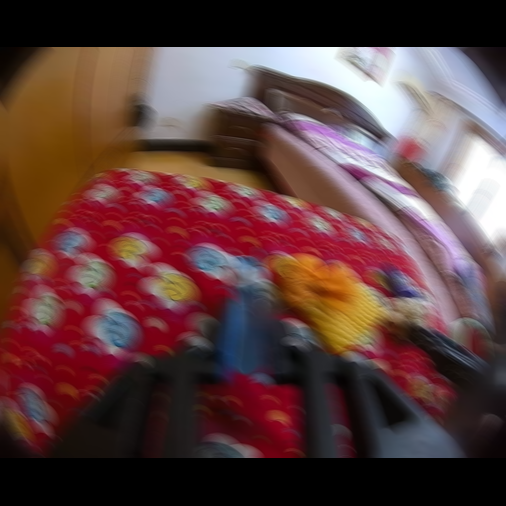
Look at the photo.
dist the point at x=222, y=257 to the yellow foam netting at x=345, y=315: 4.8 in
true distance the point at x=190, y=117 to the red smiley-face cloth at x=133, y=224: 67.9 in
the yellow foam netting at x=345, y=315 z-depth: 6.0 in
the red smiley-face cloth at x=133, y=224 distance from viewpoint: 6.7 in
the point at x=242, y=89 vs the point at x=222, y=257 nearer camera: the point at x=222, y=257
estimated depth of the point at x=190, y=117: 52.8 in
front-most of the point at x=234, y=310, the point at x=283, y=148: the point at x=234, y=310
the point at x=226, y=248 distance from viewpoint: 7.2 in
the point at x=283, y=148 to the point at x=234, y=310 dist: 53.4 in
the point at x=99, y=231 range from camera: 6.0 in
